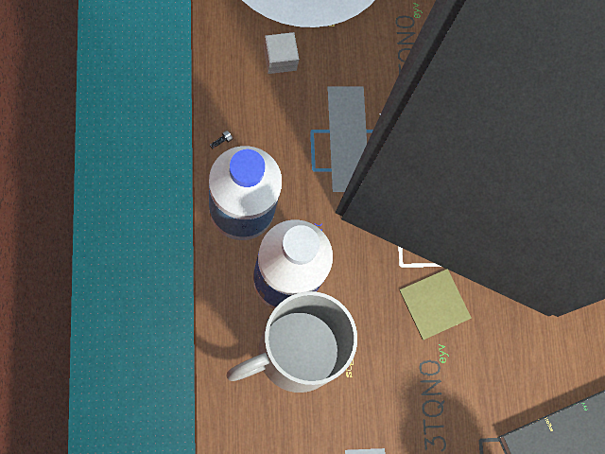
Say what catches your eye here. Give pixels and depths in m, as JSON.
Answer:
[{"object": "bottle", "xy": [291, 261], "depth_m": 0.728}]

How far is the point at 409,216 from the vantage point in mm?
796

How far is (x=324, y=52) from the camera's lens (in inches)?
36.85

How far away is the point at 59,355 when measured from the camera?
5.203 ft

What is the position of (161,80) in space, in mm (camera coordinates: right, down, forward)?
(-295, -305, 1866)

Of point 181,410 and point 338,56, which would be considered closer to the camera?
point 338,56

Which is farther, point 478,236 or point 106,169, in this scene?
point 106,169

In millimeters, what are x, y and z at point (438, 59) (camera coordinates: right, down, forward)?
(79, -98, 523)

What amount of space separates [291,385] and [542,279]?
24.2 centimetres

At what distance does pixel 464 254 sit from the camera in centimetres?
82.9

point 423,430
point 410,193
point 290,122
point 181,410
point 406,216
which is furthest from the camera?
point 181,410

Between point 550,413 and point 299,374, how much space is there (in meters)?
0.25

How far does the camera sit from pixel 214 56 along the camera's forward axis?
922 mm

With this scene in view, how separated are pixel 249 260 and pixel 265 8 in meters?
0.26

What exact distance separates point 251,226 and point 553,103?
37.5 cm

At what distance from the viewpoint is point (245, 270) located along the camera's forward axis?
87.2 centimetres

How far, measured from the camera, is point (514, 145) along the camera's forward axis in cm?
58.2

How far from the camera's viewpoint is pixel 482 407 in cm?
86.3
